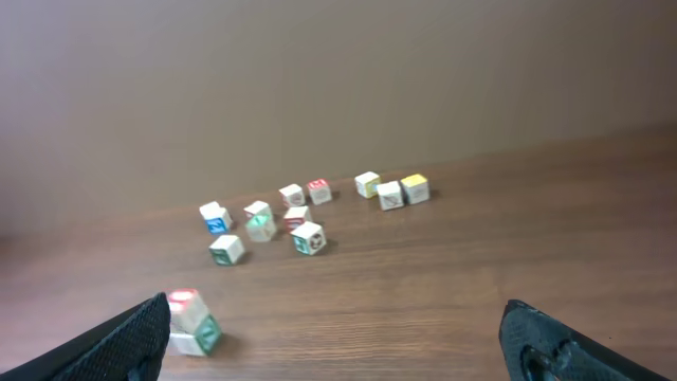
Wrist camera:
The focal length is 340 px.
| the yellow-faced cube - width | 3.7cm |
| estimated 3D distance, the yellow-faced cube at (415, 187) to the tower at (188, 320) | 32.9cm |
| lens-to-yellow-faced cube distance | 49.2cm |
